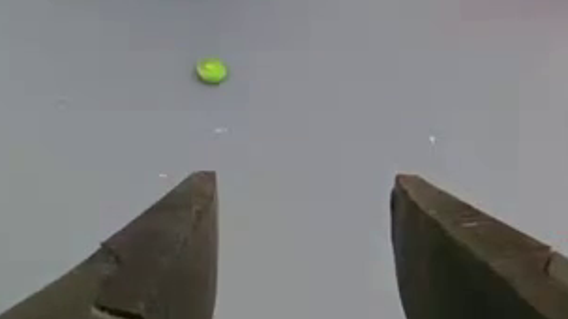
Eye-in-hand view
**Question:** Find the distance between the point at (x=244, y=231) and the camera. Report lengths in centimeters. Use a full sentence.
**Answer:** Seen from the camera, the point at (x=244, y=231) lies at a depth of 26.9 cm.

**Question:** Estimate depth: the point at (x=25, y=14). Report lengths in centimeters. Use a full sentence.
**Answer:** The point at (x=25, y=14) sits 29.5 cm from the camera.

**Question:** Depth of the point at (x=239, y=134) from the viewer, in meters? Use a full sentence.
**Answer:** From the viewpoint of this photo, the point at (x=239, y=134) is 0.292 m away.

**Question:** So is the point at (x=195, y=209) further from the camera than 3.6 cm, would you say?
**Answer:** Yes

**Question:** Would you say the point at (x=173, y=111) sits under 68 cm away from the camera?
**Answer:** Yes

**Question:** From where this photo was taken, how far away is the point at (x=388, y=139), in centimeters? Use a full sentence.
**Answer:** The point at (x=388, y=139) has a depth from the camera of 31.3 cm.

